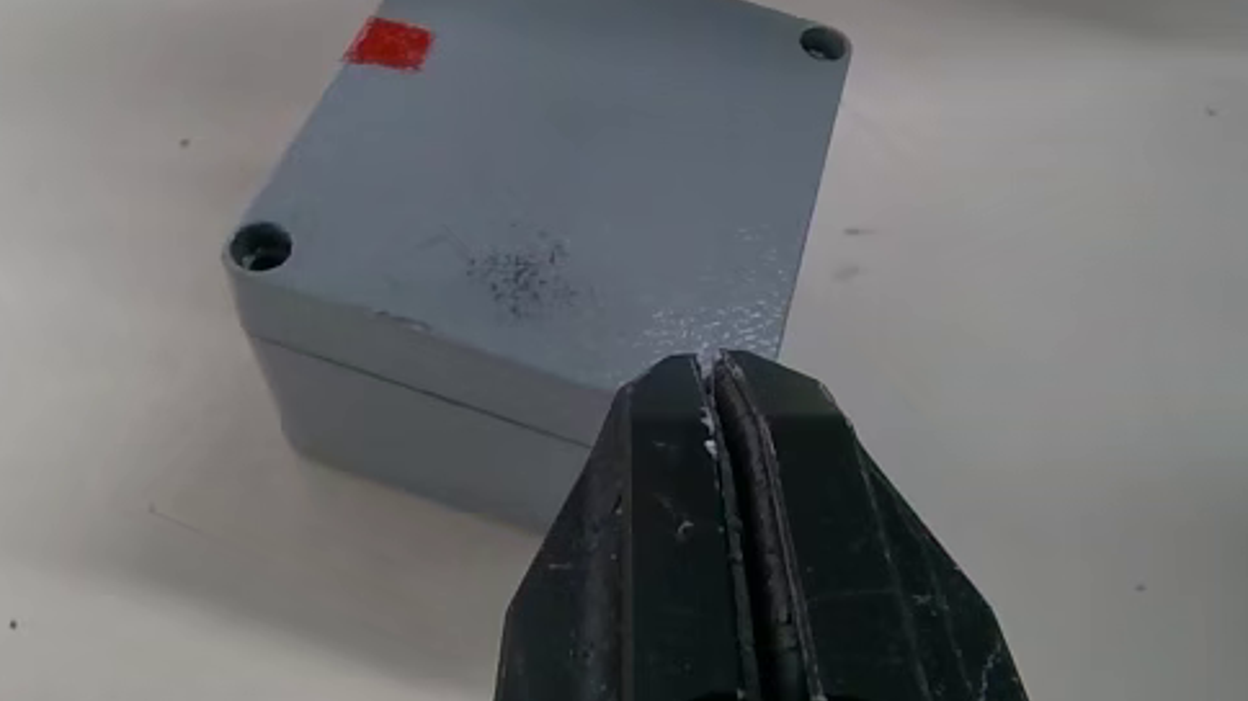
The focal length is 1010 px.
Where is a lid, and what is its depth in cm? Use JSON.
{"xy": [535, 179], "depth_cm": 13.6}
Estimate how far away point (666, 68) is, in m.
0.14
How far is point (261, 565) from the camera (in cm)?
14.7
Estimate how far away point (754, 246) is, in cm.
12.7
